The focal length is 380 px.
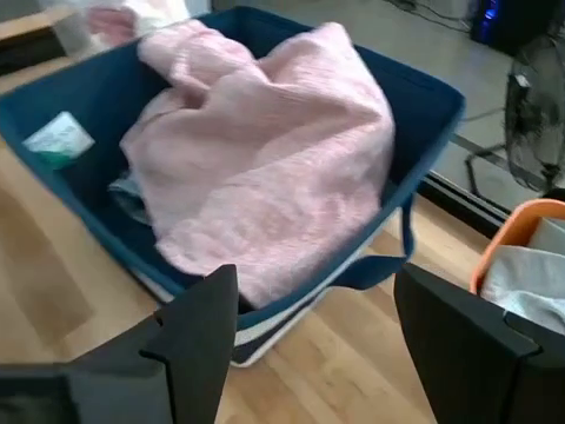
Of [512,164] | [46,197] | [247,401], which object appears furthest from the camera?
[512,164]

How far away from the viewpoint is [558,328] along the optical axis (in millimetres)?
251

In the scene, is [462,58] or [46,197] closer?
[46,197]

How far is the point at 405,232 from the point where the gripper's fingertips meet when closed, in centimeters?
17.7

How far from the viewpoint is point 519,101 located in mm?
1377

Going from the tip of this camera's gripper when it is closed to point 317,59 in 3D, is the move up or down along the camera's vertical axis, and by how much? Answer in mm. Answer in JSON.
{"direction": "up", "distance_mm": 133}

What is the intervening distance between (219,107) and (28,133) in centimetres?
16.6

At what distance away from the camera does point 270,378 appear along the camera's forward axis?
11.26 inches

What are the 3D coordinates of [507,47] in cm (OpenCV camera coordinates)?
(145.4, -105.9, 242.4)

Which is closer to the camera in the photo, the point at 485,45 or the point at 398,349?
the point at 398,349

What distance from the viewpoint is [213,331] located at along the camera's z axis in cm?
7.9

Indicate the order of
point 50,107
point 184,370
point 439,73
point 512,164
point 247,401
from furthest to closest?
point 439,73, point 512,164, point 50,107, point 247,401, point 184,370

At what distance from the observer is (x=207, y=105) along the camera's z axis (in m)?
0.287

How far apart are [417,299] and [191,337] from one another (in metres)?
0.053

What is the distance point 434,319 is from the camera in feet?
0.269

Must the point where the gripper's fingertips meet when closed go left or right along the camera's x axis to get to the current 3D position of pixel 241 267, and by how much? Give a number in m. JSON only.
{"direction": "left", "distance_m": 0.034}

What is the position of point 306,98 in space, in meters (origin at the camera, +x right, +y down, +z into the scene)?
(0.017, -0.080, 0.268)

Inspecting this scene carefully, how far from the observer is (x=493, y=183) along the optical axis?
64.49 inches

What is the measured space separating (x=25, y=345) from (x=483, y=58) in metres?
2.792

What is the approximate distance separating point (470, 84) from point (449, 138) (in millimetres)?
2255

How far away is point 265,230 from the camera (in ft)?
0.791

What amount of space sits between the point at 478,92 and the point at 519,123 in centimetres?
82.4

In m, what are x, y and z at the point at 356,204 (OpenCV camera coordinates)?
(0.052, -0.005, 0.269)

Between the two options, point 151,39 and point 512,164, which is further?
point 512,164

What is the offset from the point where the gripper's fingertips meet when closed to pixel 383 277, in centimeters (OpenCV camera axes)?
(5.5, 2.5, 14.4)

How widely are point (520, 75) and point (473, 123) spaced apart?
597mm

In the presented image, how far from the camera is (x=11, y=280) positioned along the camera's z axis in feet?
1.113
